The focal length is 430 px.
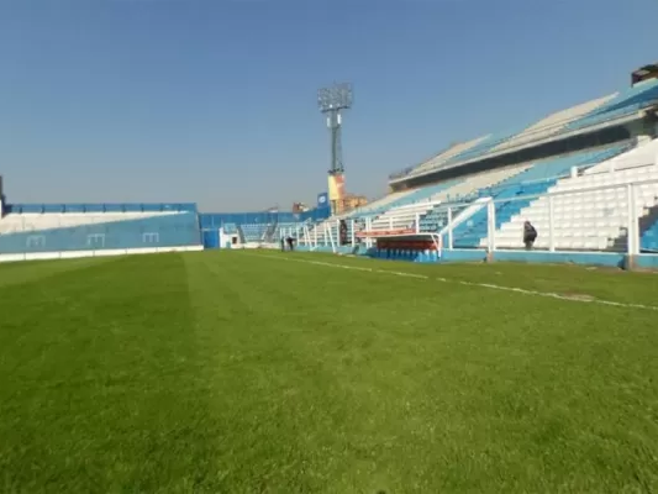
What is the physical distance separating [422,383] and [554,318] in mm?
2265

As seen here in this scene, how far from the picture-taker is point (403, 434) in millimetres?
2037

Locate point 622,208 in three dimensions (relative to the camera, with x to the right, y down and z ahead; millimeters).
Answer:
(7348, -971, 10625)

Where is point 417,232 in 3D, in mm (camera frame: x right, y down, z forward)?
(3197, -507, 15472)

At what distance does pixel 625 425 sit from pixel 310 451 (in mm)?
1450

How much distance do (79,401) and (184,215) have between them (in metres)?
53.1

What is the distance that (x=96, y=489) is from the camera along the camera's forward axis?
68.8 inches

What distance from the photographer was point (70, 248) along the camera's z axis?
151ft

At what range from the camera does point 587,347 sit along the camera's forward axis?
318 cm

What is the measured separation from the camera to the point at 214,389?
2.79 metres

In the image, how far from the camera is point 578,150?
82.4 feet

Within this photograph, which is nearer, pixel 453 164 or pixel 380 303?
pixel 380 303

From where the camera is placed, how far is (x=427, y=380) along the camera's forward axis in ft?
8.91

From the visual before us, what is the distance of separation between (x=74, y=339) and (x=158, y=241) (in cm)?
4912

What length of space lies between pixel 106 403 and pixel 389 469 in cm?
181

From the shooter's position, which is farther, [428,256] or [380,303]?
[428,256]

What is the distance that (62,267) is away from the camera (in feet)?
66.8

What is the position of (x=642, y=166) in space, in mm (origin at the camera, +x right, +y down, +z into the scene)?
(10277, -2647, 13904)

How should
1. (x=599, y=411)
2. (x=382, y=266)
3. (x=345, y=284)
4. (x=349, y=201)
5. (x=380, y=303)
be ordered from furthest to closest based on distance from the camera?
(x=349, y=201) > (x=382, y=266) > (x=345, y=284) > (x=380, y=303) > (x=599, y=411)

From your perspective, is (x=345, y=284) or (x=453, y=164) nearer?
(x=345, y=284)

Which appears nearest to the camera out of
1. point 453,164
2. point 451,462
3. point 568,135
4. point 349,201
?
point 451,462

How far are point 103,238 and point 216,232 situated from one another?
510 inches

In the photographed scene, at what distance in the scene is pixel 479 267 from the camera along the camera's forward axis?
411 inches
